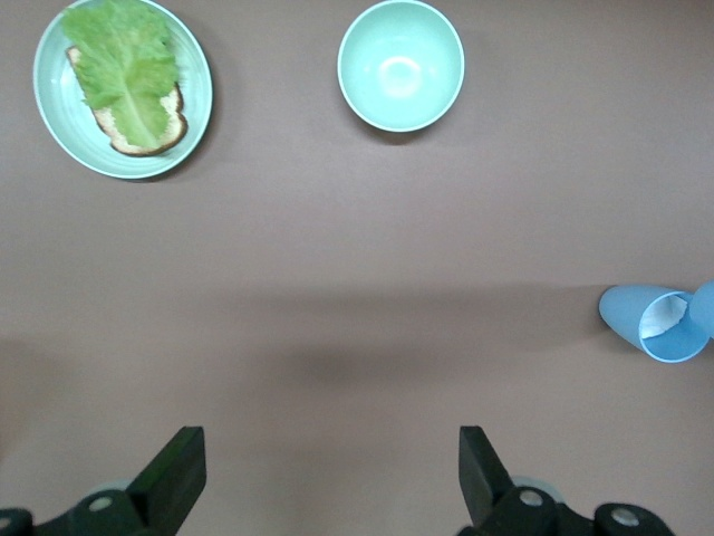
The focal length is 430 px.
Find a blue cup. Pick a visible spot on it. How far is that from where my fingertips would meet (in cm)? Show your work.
Where the fingertips would meet: at (333, 436), depth: about 16.4 cm
Blue cup: at (658, 317), depth: about 53.6 cm
Ahead = object depth - fingertip depth = 53.6 - 16.4 = 37.2 cm
Right of the fingertips: about 38.3 cm
Down from the fingertips: about -0.6 cm
Distance = sqrt(ahead^2 + right^2 + down^2) = sqrt(37.2^2 + 38.3^2 + (-0.6)^2) = 53.4 cm
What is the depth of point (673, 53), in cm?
50.1
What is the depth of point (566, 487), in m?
0.595
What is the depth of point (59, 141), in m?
0.489
